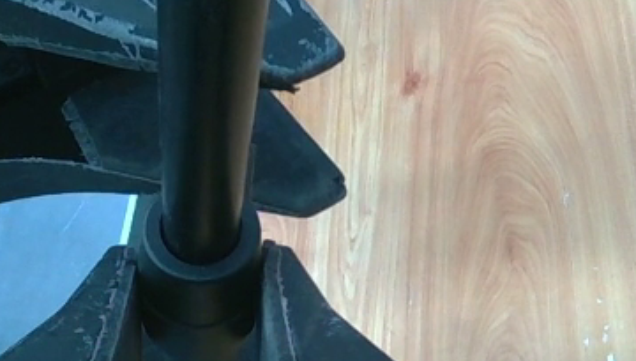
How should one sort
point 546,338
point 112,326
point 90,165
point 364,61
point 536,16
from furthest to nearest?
point 364,61, point 536,16, point 546,338, point 90,165, point 112,326

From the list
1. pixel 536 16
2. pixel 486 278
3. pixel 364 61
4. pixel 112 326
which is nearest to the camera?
pixel 112 326

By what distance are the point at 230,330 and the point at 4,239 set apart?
662 mm

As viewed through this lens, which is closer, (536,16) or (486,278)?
(486,278)

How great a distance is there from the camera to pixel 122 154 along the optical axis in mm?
183

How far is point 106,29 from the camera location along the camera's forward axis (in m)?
0.144

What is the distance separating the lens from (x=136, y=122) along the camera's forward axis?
189 mm

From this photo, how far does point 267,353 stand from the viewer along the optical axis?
3.66 inches

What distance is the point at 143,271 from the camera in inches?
4.51

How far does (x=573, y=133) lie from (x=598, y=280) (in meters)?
0.076

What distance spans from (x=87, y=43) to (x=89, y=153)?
0.046 m

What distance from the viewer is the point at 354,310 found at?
1.363ft

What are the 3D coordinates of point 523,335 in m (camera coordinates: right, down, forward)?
(0.089, 0.068, 0.354)

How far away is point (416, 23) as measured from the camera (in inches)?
18.94

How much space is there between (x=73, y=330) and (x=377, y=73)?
406 mm

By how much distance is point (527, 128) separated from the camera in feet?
1.314

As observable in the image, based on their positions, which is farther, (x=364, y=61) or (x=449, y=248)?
(x=364, y=61)

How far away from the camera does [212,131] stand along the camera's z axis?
0.295ft

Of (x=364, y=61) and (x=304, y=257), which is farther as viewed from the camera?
(x=364, y=61)

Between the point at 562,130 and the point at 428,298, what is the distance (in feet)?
0.342

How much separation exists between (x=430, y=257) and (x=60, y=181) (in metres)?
0.246

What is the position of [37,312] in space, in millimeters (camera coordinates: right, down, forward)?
(-232, 110, 603)

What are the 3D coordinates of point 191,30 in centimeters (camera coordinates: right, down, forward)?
(-1.3, -1.5, 7.6)
